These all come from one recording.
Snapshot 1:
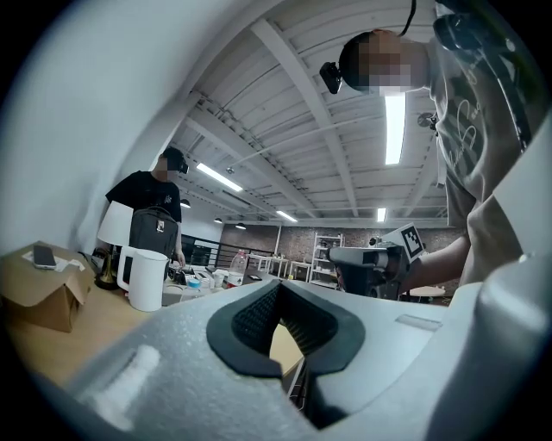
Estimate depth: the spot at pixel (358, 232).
Approximately 4.3 m.
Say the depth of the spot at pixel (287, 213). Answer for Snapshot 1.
Approximately 5.1 m.
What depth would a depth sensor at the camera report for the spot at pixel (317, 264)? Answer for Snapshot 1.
Approximately 4.5 m.
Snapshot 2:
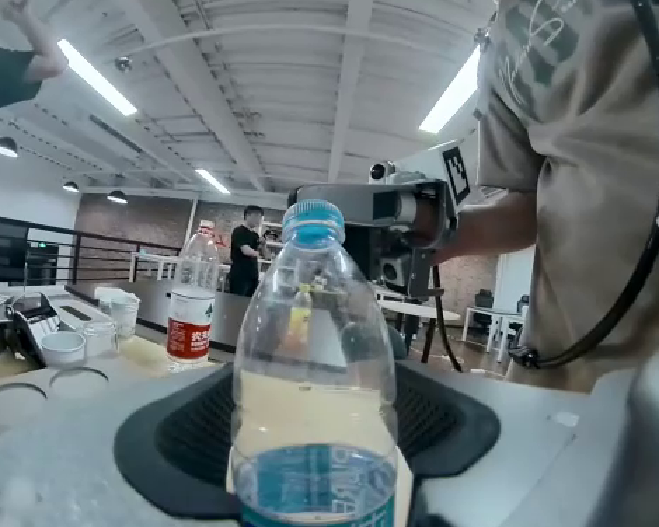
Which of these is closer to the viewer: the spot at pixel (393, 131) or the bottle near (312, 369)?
The bottle near (312, 369).
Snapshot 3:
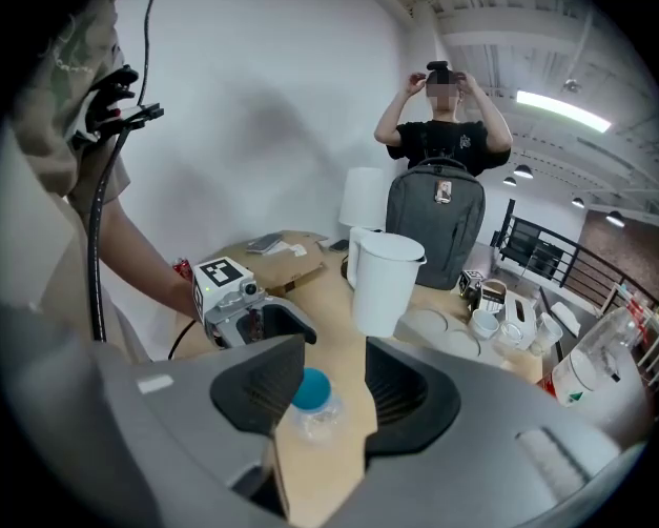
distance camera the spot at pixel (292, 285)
Approximately 0.5 m.
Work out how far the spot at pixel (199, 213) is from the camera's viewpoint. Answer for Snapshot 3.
Approximately 0.4 m.
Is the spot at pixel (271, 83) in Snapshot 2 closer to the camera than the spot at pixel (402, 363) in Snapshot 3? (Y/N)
N.
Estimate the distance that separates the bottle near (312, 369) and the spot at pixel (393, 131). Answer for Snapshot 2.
Approximately 3.2 m.
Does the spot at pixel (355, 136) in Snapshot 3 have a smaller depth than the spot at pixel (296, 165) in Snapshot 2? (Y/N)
Y.
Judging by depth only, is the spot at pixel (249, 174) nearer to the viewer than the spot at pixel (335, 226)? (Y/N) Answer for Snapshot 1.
Y.
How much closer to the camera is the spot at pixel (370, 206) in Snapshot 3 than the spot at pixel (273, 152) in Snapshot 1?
2.1 m.
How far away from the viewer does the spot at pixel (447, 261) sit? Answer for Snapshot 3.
Approximately 0.4 m.
